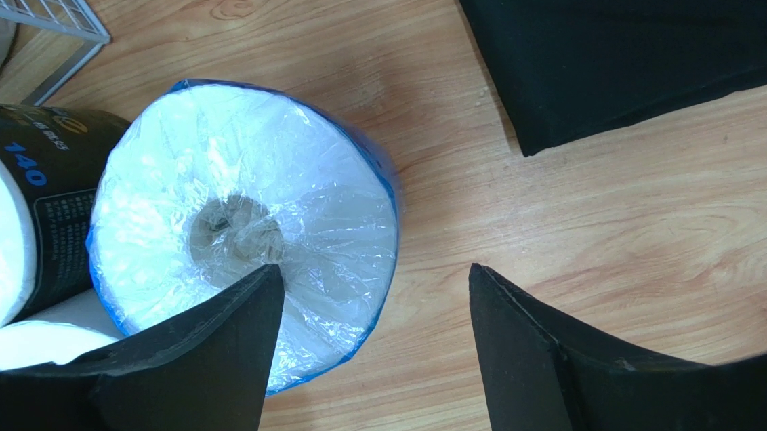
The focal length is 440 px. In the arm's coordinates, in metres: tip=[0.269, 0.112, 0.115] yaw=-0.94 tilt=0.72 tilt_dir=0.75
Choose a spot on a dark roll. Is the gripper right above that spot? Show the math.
Dark roll: at (9, 217)
Spot straight below the gripper: (374, 275)
Offset right in the image ~ -0.137 m
Offset up in the image ~ 0.019 m
Image right, in the arm's axes = (cos(yaw), sin(yaw)) = (cos(-0.94), sin(-0.94)) = (0.590, -0.808)
Image up, in the arm's axes = (-sin(yaw), cos(yaw)) = (0.808, 0.590)
Move = offset right * image right + offset up * image up = -0.137 * (0.590, -0.808) + 0.019 * (0.808, 0.590) = (-0.065, 0.122) m
New position = tip + move = (0.269, 0.112) + (-0.065, 0.122) = (0.204, 0.234) m
Length of the move = sqrt((-0.065)**2 + 0.122**2) = 0.138 m
Lined up (within 0.02 m)? 0.138 >= 0.02, so no
